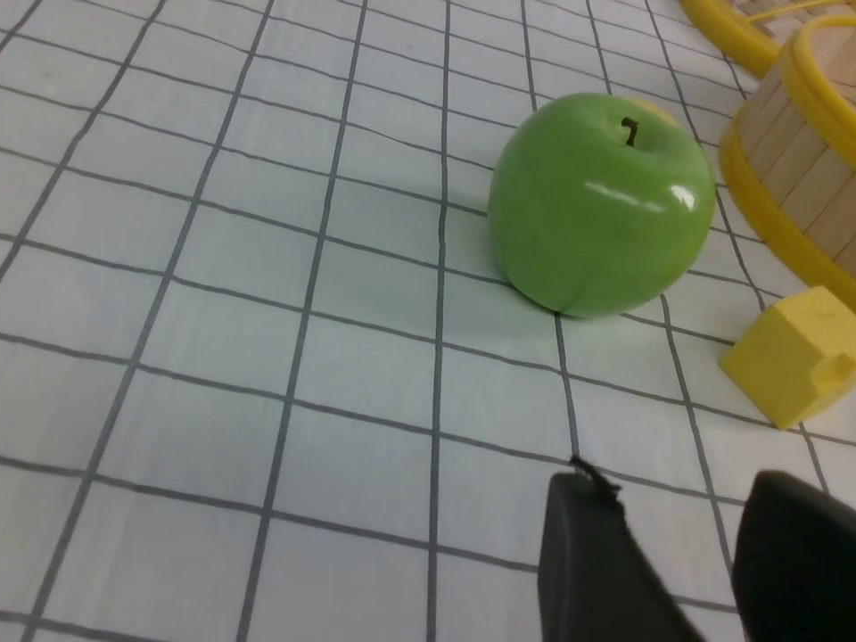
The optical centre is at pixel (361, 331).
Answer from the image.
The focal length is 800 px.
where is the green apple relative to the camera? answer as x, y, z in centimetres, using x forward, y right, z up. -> (27.5, 8.1, 4.7)
